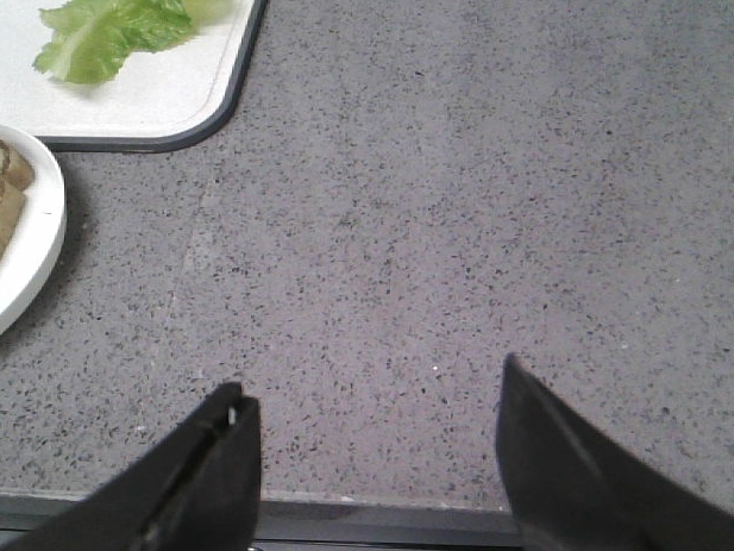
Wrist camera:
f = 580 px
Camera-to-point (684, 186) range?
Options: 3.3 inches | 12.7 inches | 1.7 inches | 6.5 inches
12.7 inches
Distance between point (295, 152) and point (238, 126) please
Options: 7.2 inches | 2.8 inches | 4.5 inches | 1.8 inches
1.8 inches
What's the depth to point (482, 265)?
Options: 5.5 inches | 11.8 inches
11.8 inches
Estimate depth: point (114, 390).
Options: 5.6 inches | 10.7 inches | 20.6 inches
10.7 inches
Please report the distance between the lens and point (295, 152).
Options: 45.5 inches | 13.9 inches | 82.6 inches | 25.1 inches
13.9 inches
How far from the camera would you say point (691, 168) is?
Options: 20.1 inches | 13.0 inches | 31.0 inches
13.0 inches
